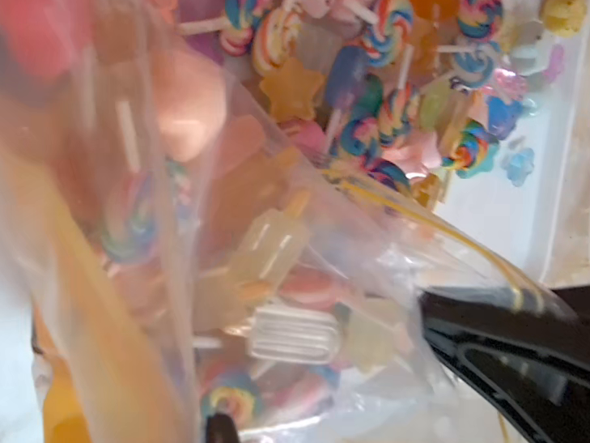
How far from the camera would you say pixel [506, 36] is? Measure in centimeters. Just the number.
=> 27.4
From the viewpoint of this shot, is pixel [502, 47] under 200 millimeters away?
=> no
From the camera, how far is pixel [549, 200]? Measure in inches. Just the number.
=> 14.3
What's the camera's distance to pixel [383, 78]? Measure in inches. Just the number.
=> 8.4
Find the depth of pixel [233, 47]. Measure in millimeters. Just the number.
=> 175
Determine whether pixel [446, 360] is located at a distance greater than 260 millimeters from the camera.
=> no
